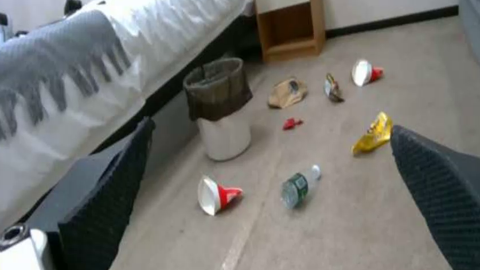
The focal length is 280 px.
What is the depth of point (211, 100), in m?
1.04
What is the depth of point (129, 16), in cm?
106.1
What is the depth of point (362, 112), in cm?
116.1
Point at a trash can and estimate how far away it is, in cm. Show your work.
Pixel: (217, 89)
Endpoints: (190, 119), (245, 103)
Size in pixels = √((245 - 190)² + (119 - 103)²) = 57 px
True size ≈ 22.0 cm
Distance from the camera = focal length · true size / size in pixels = 280 · 22.0 / 57 = 108.1 cm
